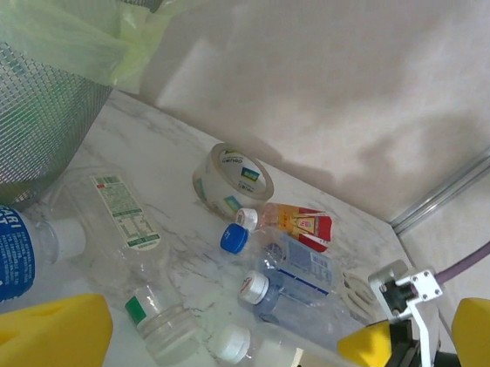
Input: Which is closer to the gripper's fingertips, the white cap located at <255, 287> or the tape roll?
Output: the white cap
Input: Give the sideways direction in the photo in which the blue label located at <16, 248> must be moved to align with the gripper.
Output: right
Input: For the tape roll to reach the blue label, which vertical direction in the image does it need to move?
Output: down
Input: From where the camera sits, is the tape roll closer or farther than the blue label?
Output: farther
